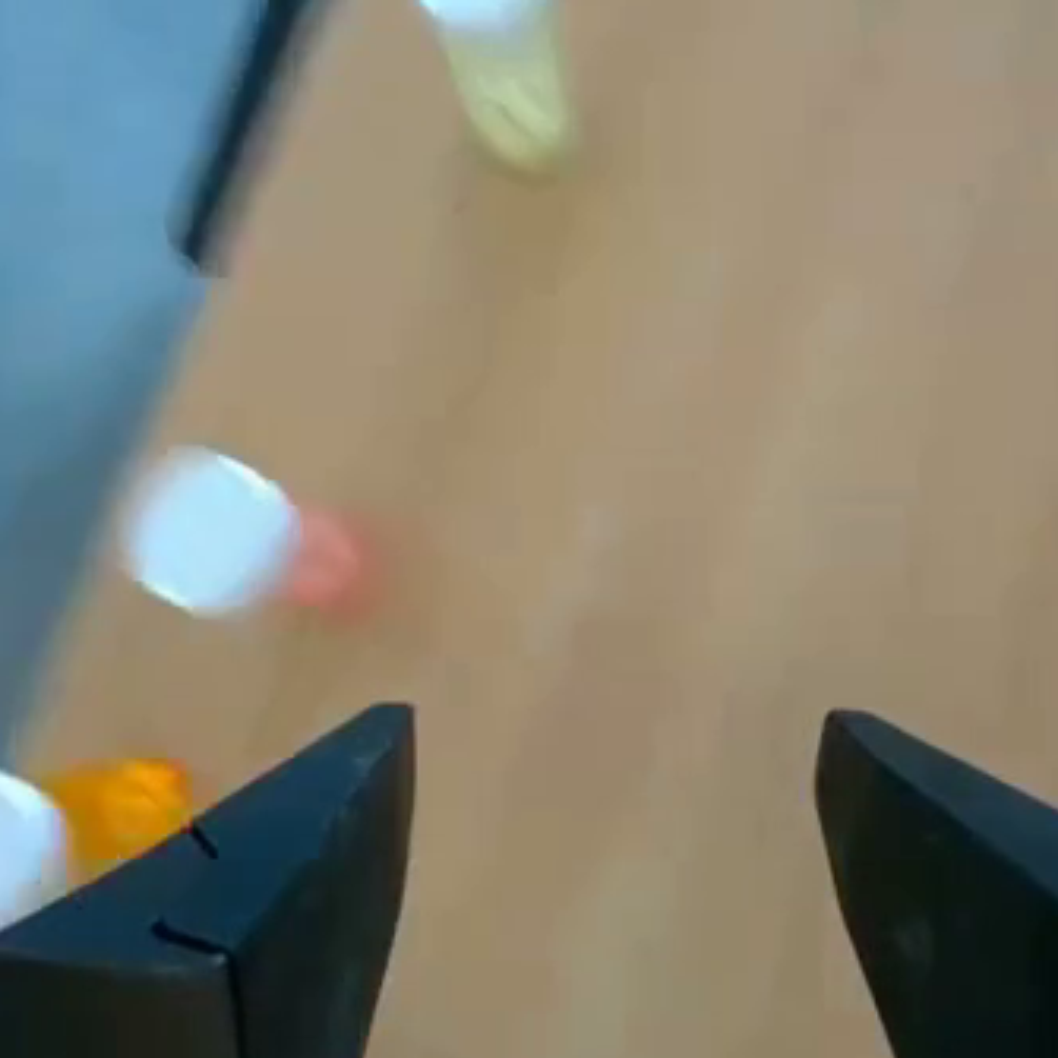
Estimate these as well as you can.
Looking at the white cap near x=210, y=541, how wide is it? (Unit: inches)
1.1 in

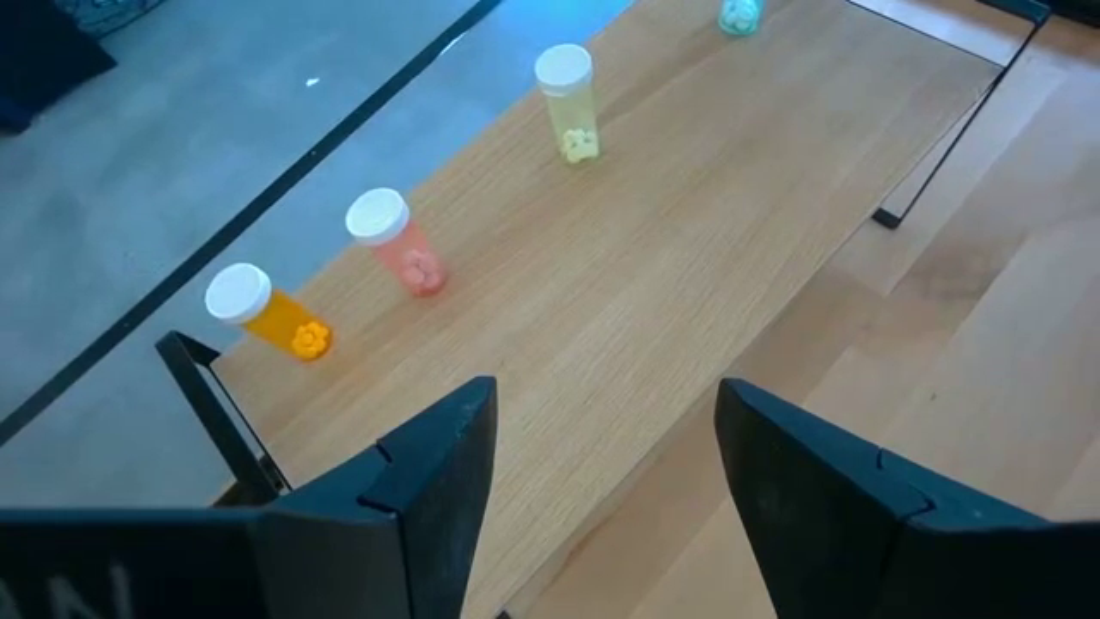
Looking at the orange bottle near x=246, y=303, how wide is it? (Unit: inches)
1.0 in

